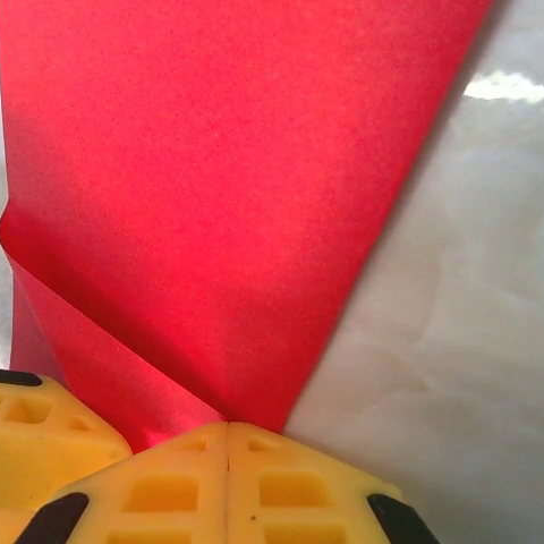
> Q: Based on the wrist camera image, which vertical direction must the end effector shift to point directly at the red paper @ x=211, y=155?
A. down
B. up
B
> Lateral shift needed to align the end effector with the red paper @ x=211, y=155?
Left: 3 millimeters.
